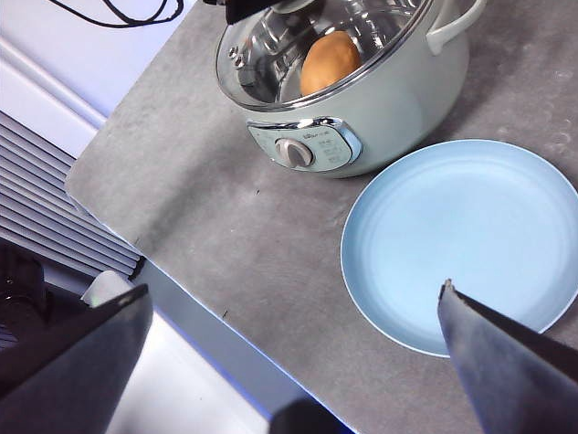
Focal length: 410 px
(1) Tell me if the orange-brown potato at (328, 60) is farther away than the surface at (60, 47).
Solution: nope
(2) Less than 10 inches between the lens and the surface at (172, 189)?
Solution: nope
(3) Depth estimate for the steamer at (381, 108), please.
Solution: 14.3 inches
(4) Depth estimate for the surface at (69, 144), please.
Solution: 56.4 inches
(5) Find the distance between the surface at (524, 240) and the camera.
Solution: 13.4 inches
(6) What's the range from the camera to the surface at (172, 401)?
Solution: 17.7 inches
